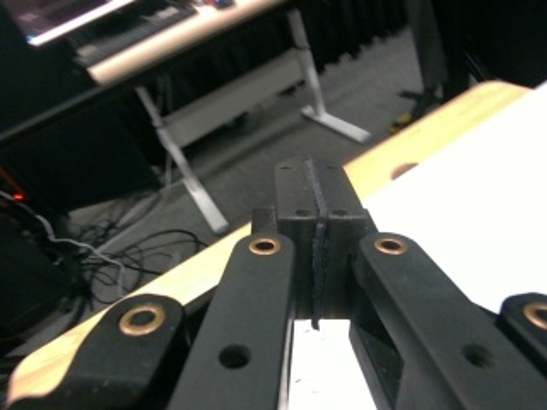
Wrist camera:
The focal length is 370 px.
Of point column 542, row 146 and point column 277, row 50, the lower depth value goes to point column 542, row 146.
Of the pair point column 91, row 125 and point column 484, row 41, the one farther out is point column 91, row 125.
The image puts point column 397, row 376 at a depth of 0.07 m.
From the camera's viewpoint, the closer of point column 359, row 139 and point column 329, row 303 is point column 329, row 303.
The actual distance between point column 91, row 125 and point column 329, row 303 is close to 1.84 m.
